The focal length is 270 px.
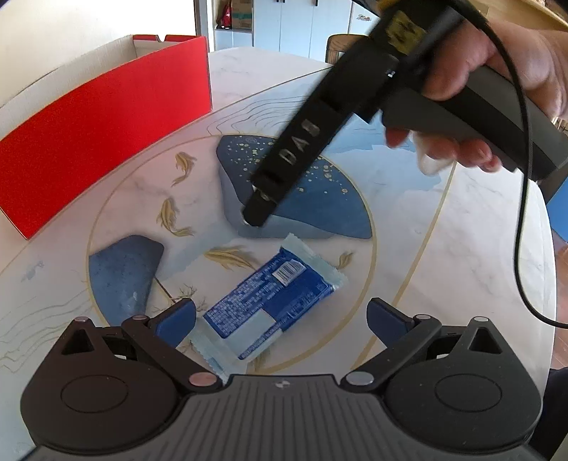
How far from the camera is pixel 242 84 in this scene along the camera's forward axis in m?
0.377

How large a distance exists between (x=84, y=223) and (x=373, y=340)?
0.255m

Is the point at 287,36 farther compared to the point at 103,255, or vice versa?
the point at 287,36

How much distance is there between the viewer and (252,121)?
0.298 metres

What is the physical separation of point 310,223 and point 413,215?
94mm

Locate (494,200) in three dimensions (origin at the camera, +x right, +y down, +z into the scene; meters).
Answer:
(0.243, -0.034, 0.230)

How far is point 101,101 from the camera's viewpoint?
166mm

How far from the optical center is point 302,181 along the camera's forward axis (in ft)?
0.756

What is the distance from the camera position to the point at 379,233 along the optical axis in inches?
7.77

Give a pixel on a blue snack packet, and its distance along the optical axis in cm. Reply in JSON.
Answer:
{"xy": [270, 302], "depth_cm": 14.9}

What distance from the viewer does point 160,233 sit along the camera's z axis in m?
0.190

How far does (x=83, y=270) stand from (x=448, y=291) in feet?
0.928

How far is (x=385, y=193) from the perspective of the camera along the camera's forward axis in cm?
22.5

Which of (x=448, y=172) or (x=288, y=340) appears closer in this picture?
(x=288, y=340)

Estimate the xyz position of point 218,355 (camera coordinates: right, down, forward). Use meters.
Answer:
(-0.038, 0.071, 0.135)

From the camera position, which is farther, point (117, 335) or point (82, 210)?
point (82, 210)

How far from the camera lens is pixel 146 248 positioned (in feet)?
0.592

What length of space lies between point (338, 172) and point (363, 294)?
0.123 m
